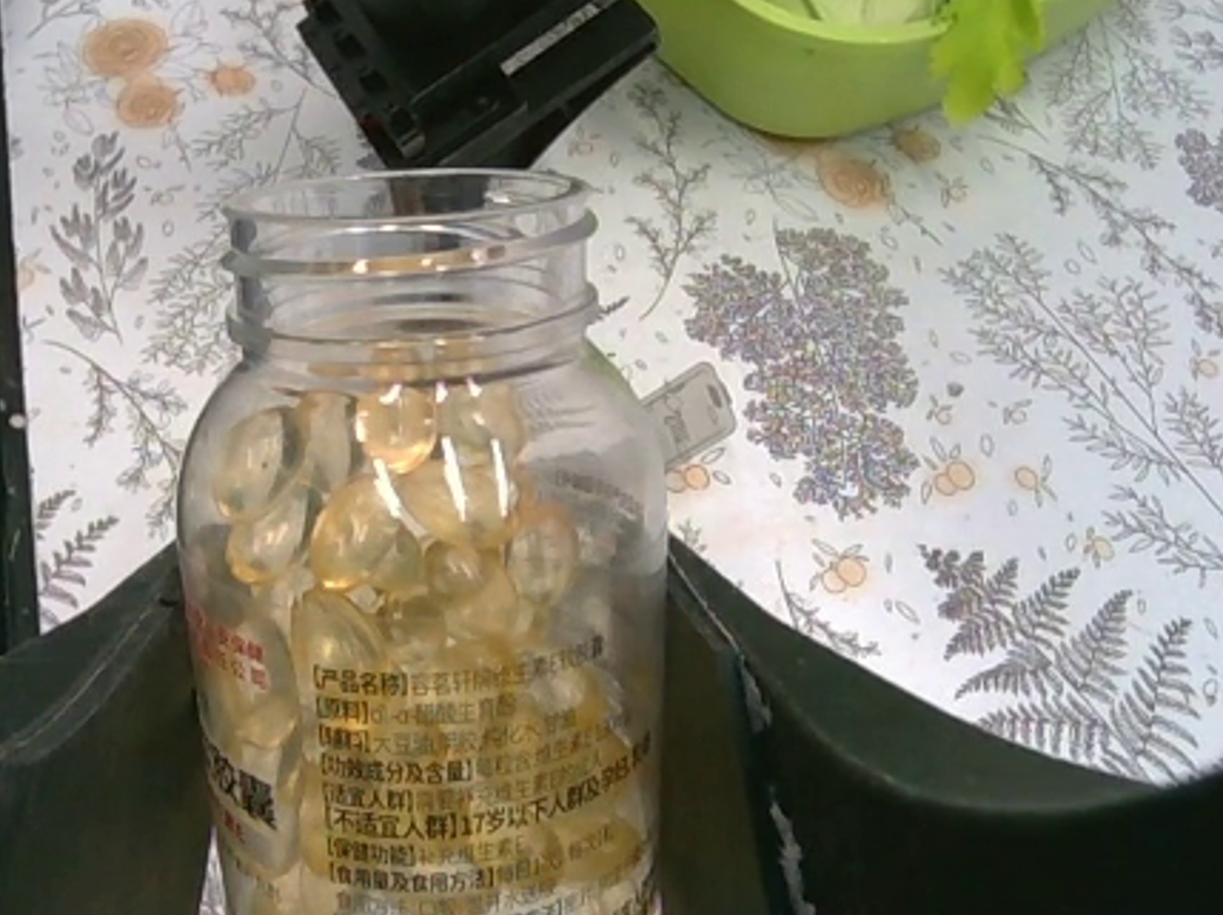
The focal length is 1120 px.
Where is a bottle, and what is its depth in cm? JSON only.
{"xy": [426, 517], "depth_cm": 9.7}
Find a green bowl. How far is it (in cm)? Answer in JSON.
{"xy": [793, 75], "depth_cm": 43.3}
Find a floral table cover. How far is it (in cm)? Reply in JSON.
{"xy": [1039, 346], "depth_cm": 43.2}
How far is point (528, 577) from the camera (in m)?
0.098
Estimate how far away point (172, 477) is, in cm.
39.9
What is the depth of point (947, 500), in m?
0.396
